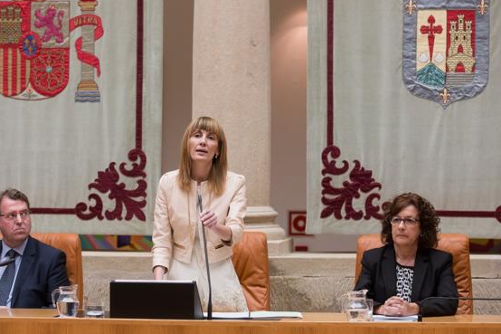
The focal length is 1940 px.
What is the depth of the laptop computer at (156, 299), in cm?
700.8
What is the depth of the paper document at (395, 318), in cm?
725.2
